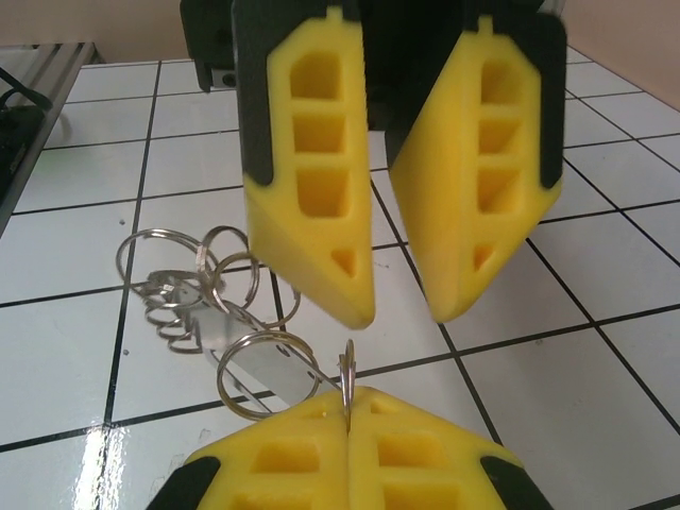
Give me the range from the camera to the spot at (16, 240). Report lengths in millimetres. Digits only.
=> 315
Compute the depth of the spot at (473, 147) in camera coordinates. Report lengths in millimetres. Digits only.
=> 91
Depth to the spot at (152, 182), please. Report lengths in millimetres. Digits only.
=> 371
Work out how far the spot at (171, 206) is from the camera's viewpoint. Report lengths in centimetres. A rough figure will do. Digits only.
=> 35
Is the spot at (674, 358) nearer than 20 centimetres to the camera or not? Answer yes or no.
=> no
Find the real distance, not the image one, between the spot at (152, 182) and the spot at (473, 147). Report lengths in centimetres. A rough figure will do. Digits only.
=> 34
